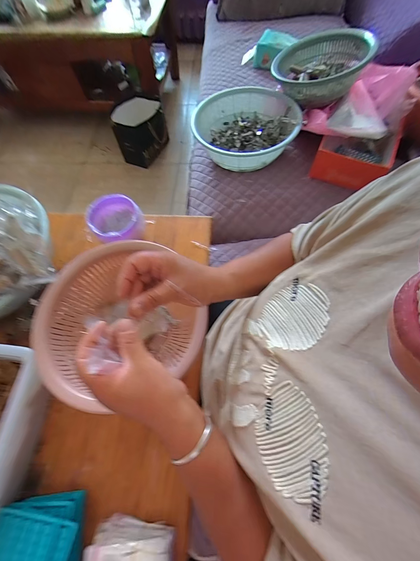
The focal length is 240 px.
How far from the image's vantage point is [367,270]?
21.9 cm

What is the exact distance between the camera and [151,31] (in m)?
1.164

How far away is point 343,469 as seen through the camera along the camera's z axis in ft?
0.581

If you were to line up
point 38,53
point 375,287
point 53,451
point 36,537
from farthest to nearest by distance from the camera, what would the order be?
point 38,53 → point 53,451 → point 36,537 → point 375,287

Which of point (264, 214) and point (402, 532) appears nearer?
point (402, 532)

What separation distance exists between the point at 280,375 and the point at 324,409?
0.055 meters

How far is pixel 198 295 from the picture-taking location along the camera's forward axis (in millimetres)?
294

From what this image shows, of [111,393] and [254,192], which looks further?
[254,192]

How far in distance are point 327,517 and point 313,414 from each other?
6.6 cm

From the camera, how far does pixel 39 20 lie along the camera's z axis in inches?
45.18

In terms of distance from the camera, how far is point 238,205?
2.407 feet

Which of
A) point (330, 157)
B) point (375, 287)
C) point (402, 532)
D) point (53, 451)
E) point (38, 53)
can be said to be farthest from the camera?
point (38, 53)

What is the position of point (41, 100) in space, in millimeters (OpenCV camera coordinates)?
(-1019, -1088, 1430)

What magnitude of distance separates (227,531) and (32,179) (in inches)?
71.54

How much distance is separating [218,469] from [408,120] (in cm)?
91.2

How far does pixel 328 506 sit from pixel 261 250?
12.01 inches

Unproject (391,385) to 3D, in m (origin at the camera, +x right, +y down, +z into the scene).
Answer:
(0.134, 0.077, 0.174)

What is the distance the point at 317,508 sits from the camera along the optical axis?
0.594 feet

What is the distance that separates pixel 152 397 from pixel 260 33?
1.477m

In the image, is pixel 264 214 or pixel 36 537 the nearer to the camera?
pixel 36 537

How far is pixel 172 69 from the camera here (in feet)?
5.477

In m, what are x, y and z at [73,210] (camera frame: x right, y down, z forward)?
(-0.795, -0.406, 1.372)

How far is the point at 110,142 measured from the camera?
1497 millimetres
